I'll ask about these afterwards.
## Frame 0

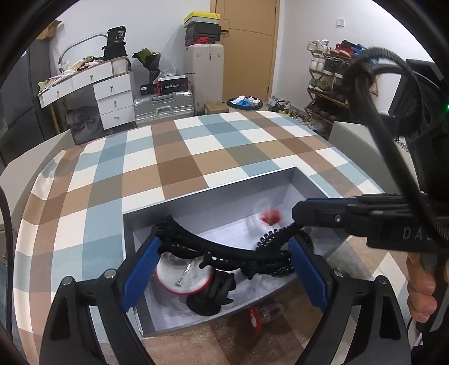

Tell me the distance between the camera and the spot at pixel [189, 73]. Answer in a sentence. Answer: Measured from the camera, the spot at pixel [189, 73] is 122.6 cm away.
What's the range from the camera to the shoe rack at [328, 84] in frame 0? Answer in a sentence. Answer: The depth at the shoe rack at [328, 84] in frame 0 is 111.0 cm.
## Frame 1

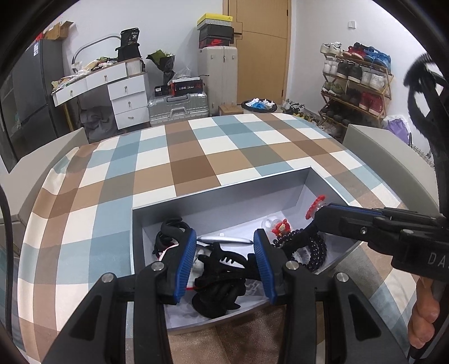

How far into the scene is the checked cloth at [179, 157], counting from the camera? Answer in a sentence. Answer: Along the camera's viewing axis, the checked cloth at [179, 157] is 29.6 cm out.
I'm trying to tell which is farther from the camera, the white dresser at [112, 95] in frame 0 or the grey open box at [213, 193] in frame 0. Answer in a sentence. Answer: Measured from the camera, the farther of the white dresser at [112, 95] in frame 0 and the grey open box at [213, 193] in frame 0 is the white dresser.
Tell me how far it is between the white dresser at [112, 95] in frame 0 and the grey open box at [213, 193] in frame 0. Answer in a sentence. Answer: Taking depth into account, the white dresser at [112, 95] in frame 0 and the grey open box at [213, 193] in frame 0 are 154.7 cm apart.
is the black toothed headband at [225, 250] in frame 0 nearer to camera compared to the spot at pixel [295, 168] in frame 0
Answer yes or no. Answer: yes
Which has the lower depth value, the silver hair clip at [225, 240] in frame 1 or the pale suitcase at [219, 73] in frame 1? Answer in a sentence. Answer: Between the pale suitcase at [219, 73] in frame 1 and the silver hair clip at [225, 240] in frame 1, the nearer to the camera turns out to be the silver hair clip.
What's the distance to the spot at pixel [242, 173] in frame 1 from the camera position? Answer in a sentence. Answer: The depth of the spot at pixel [242, 173] in frame 1 is 26.2 cm.
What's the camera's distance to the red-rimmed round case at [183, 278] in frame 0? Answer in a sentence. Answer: The distance from the camera to the red-rimmed round case at [183, 278] in frame 0 is 10.1 cm.
